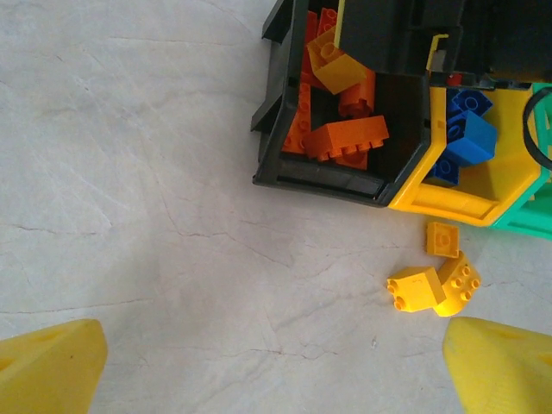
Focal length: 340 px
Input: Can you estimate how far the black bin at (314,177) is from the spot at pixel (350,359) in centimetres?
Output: Approx. 15.8 centimeters.
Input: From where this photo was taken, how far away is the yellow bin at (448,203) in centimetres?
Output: Approx. 30.0 centimeters.
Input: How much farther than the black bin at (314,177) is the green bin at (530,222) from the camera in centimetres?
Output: Approx. 7.8 centimeters.
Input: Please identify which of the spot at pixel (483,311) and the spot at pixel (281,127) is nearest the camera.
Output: The spot at pixel (281,127).
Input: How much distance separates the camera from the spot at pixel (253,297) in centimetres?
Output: Approx. 26.5 centimeters.
